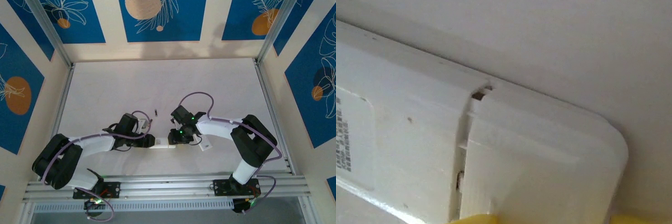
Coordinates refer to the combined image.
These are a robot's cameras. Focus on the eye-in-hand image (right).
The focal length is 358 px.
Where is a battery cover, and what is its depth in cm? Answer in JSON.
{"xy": [533, 176], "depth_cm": 8.2}
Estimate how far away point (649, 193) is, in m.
0.087
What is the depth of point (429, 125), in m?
0.086
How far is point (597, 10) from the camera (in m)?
0.078
